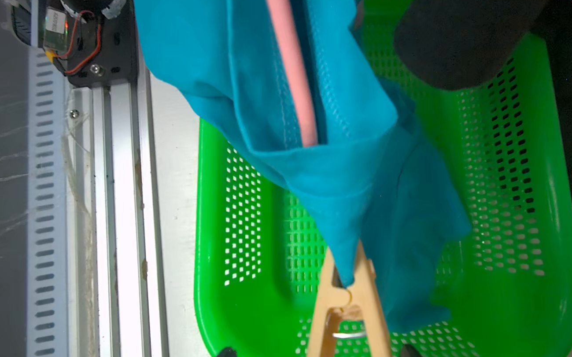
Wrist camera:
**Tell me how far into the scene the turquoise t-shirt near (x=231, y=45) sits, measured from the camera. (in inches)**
Approximately 3.8 in.

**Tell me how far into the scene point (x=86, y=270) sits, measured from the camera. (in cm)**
That's 31.9 cm.

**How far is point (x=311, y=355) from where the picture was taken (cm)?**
Looks like 9.7 cm.

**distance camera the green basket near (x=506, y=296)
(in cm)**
It's 21.9 cm away.

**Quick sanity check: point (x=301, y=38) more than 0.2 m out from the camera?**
No.

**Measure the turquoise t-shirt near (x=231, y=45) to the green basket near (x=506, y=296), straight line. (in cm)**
Close to 26.6 cm.

